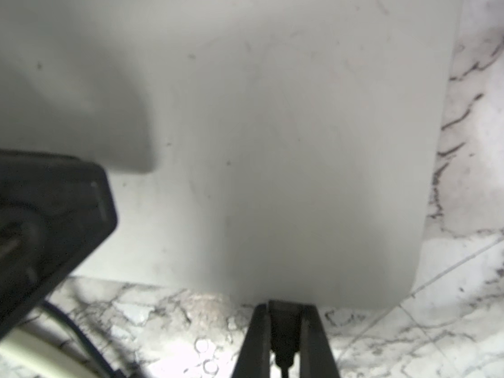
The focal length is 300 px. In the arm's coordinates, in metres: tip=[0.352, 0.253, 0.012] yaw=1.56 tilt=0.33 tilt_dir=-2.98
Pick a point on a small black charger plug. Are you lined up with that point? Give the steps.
Small black charger plug: pixel (284, 329)
Going straight down, the gripper lands at: (288, 326)
Gap right in the picture ~ -0.001 m
Gap up in the picture ~ 0.003 m
Picture right, in the arm's axes = (cos(yaw), sin(yaw)) = (cos(1.56), sin(1.56)) = (0.011, 1.000)
Picture up, in the arm's axes = (-sin(yaw), cos(yaw)) = (-1.000, 0.011)
Move = gap right * picture right + gap up * picture up = -0.001 * (0.011, 1.000) + 0.003 * (-1.000, 0.011) = (-0.003, -0.001) m
New position = tip + move = (0.352, 0.253) + (-0.003, -0.001) = (0.349, 0.252) m
Length of the move = sqrt((-0.003)**2 + (-0.001)**2) = 0.003 m
Lined up (within 0.02 m)? 0.003 < 0.02, so yes
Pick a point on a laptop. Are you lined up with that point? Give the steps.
Laptop: pixel (238, 32)
Going straight down, the gripper lands at: (288, 326)
Gap right in the picture ~ -0.012 m
Gap up in the picture ~ 0.080 m
Picture right, in the arm's axes = (cos(yaw), sin(yaw)) = (cos(1.56), sin(1.56)) = (0.011, 1.000)
Picture up, in the arm's axes = (-sin(yaw), cos(yaw)) = (-1.000, 0.011)
Move = gap right * picture right + gap up * picture up = -0.012 * (0.011, 1.000) + 0.080 * (-1.000, 0.011) = (-0.080, -0.011) m
New position = tip + move = (0.352, 0.253) + (-0.080, -0.011) = (0.272, 0.242) m
Length of the move = sqrt((-0.080)**2 + (-0.011)**2) = 0.081 m
Lined up (within 0.02 m)? 0.081 >= 0.02, so no
